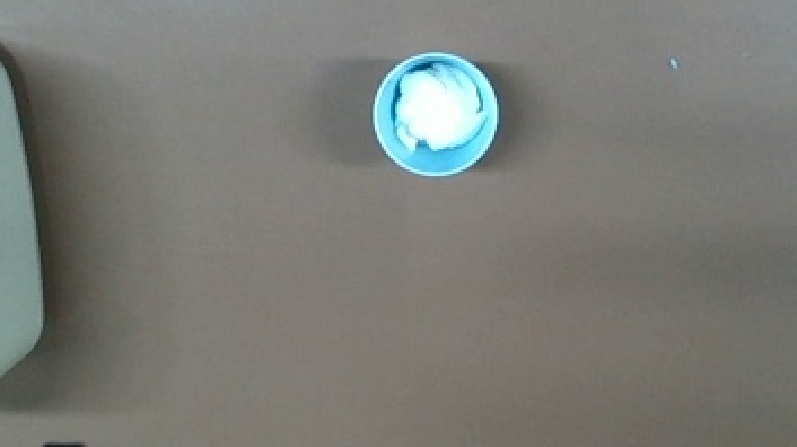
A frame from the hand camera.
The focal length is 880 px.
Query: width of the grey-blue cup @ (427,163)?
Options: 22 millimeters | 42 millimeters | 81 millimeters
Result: 81 millimeters
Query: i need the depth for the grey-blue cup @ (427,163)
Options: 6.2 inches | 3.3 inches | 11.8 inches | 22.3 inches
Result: 22.3 inches
